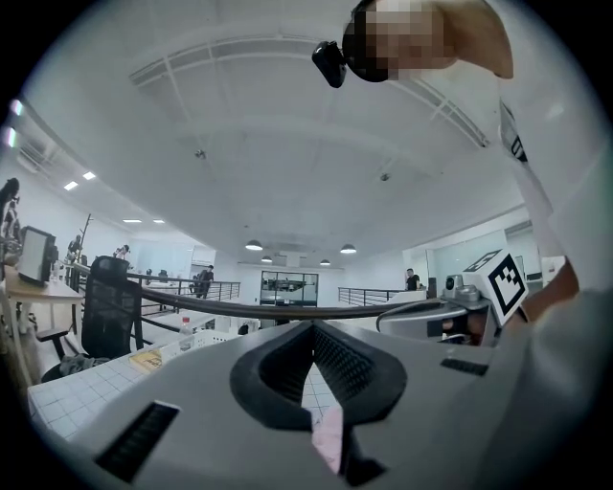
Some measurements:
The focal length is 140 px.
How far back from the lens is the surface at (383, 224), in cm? 433.8 centimeters.
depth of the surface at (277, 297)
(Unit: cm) 703.7 centimeters.
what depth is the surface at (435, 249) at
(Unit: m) 4.054 meters.
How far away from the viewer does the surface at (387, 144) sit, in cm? 208.4 centimeters.
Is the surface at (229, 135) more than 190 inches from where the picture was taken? No.
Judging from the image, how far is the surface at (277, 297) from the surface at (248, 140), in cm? 664.6 centimeters.
